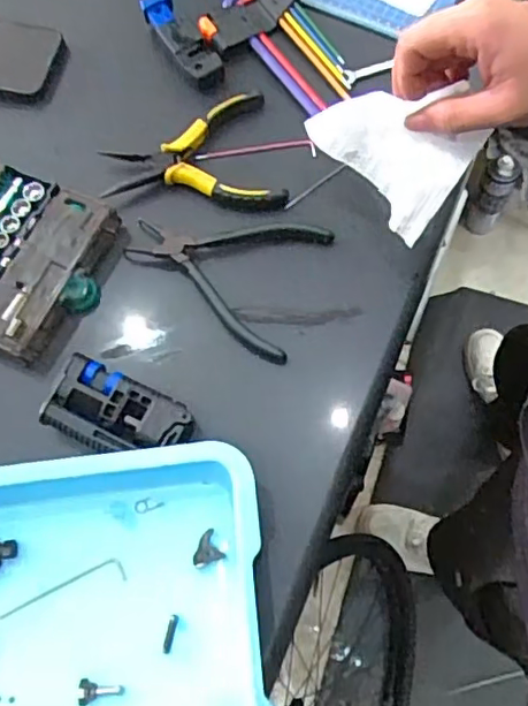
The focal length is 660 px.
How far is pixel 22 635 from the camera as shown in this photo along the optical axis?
17.57 inches

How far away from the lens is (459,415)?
131.0 centimetres

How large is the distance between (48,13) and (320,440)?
0.56m

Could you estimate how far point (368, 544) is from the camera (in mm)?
970

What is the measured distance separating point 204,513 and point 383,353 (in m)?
0.17

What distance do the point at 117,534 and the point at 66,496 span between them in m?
0.05

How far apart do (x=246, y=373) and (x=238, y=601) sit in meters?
0.16

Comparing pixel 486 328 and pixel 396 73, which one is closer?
pixel 396 73

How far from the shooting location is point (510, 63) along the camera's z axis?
368 millimetres

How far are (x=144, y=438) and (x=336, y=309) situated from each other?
0.17 metres

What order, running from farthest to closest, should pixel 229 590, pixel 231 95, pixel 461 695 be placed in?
pixel 461 695 > pixel 231 95 > pixel 229 590

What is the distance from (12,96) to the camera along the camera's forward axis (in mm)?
590

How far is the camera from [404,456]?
1309 millimetres

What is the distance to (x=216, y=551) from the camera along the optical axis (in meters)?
0.45

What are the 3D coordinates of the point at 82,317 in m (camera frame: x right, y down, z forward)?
(-0.143, -0.029, 0.522)

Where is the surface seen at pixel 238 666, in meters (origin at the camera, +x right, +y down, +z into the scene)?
(-0.016, 0.196, 0.426)

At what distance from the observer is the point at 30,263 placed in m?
0.50

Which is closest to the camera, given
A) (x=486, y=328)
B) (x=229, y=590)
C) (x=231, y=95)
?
(x=229, y=590)

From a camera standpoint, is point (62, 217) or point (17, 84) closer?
point (62, 217)

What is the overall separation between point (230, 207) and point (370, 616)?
905mm

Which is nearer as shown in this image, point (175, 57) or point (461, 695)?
point (175, 57)

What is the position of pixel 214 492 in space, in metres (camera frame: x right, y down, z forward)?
(-0.034, 0.096, 0.462)

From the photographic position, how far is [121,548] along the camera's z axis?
1.509ft
